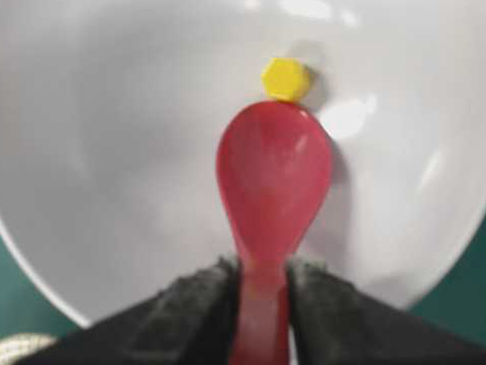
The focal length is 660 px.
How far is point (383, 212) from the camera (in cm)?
21.3
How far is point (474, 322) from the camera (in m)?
0.244
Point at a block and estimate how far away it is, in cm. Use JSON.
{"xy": [285, 80], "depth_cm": 22.6}
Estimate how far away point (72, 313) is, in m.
0.189
